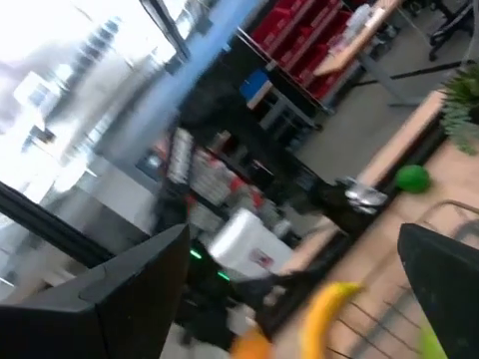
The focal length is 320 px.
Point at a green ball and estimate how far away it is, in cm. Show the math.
Pixel: (413, 176)
Edges: (413, 166), (413, 192)
Size in pixels = 192 - 166 = 26 px
Physical size ≈ 5.0 cm
Distance from the camera = focal length · physical size / size in pixels = 320 · 5.0 / 26 = 61.5 cm
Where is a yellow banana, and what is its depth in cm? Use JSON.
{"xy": [335, 294], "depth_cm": 56.3}
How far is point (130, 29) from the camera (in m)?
3.804
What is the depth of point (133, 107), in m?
4.365
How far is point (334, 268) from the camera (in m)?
0.656
